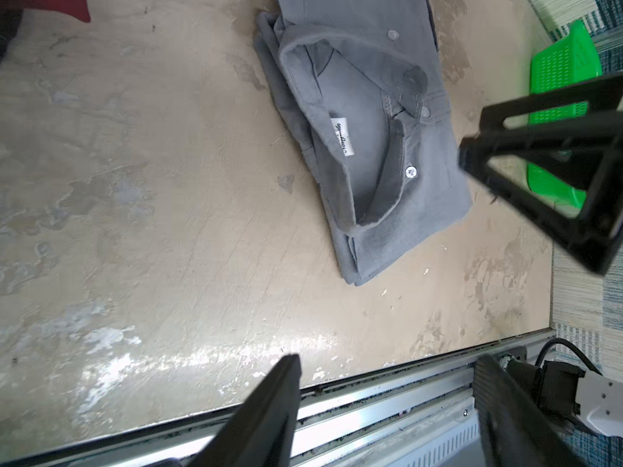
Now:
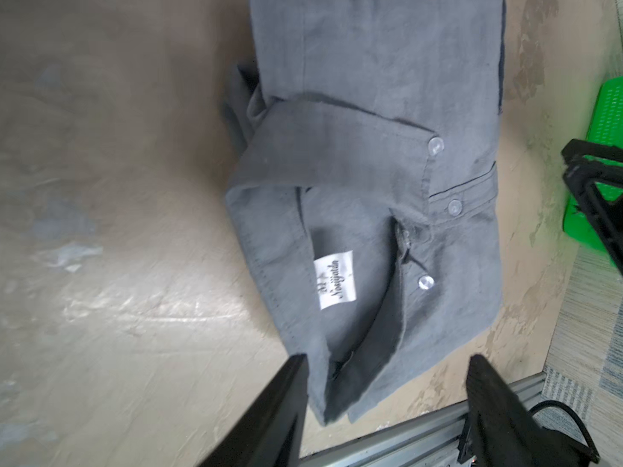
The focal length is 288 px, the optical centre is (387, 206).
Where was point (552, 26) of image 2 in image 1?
[464, 21]
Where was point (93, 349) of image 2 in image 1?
[155, 278]
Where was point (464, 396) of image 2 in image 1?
[466, 345]
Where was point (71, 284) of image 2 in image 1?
[137, 233]
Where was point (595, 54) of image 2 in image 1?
[516, 37]
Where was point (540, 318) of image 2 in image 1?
[530, 273]
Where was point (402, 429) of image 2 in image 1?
[409, 368]
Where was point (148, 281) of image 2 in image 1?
[184, 232]
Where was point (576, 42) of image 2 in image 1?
[493, 29]
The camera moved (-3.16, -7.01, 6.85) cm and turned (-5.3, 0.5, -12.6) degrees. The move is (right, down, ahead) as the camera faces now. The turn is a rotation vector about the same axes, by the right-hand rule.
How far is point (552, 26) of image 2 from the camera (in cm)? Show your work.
In image 1: (464, 21)
Lens distortion: small, but non-square pixels can throw off triangulation
Depth by eye ≈ 38.6 cm
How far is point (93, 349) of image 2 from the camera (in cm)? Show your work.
In image 1: (155, 278)
Lens distortion: small, but non-square pixels can throw off triangulation
Depth by eye ≈ 13.4 cm
